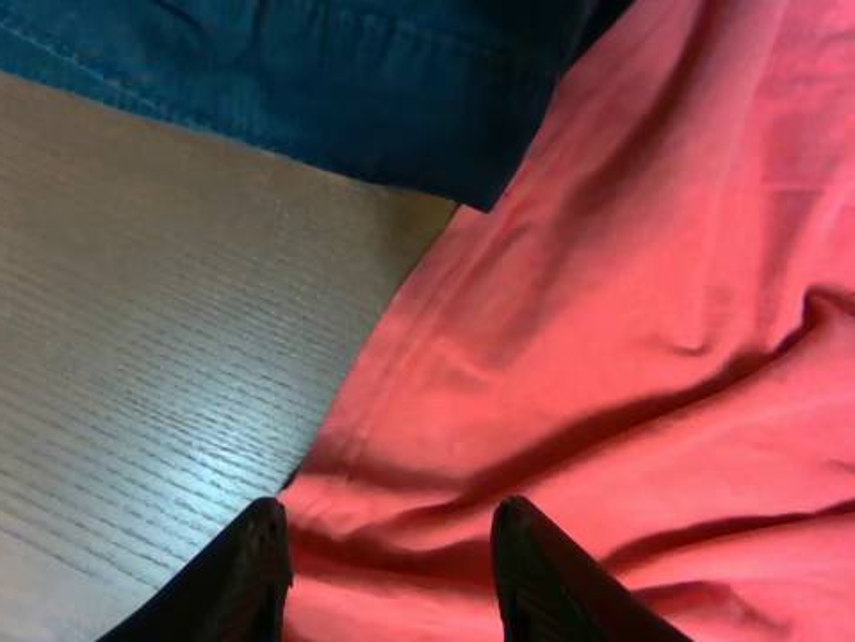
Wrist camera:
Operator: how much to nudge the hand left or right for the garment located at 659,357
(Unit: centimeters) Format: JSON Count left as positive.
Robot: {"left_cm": -10.7}
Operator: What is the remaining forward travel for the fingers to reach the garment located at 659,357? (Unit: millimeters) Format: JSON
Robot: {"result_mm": 129}
